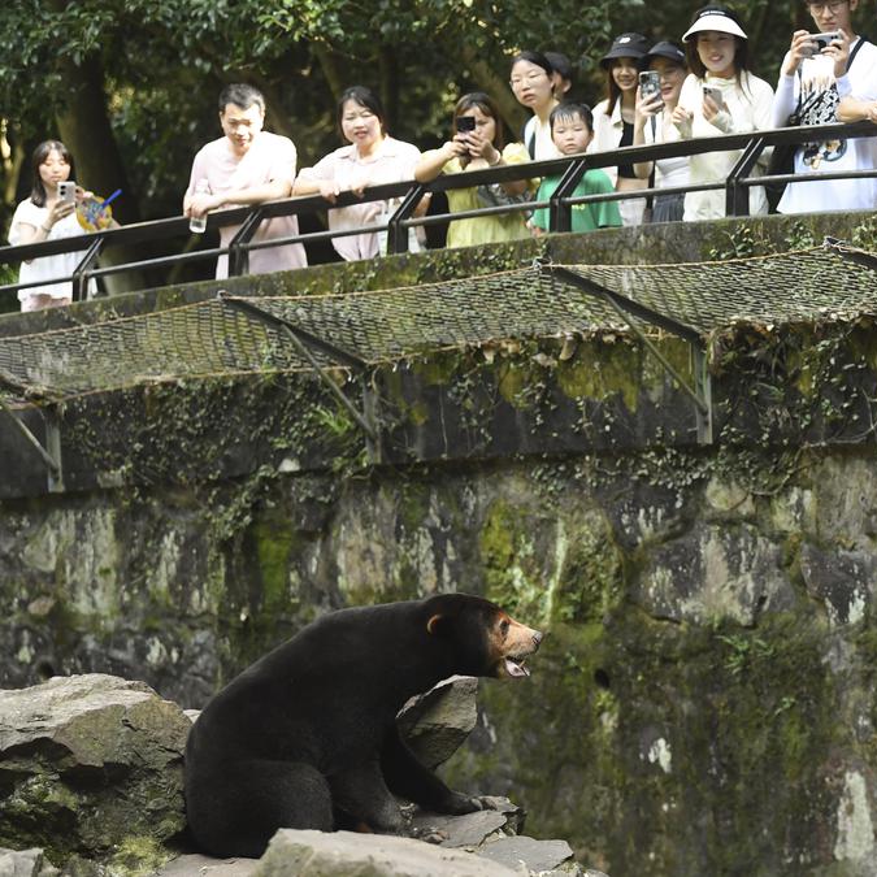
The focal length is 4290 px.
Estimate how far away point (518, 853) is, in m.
15.266
